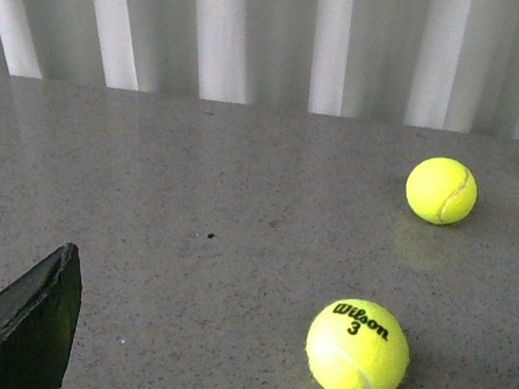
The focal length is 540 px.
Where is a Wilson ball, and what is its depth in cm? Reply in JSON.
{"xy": [357, 350], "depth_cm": 35.1}
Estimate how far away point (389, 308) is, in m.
0.448
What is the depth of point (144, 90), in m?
0.788
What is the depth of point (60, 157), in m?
0.629
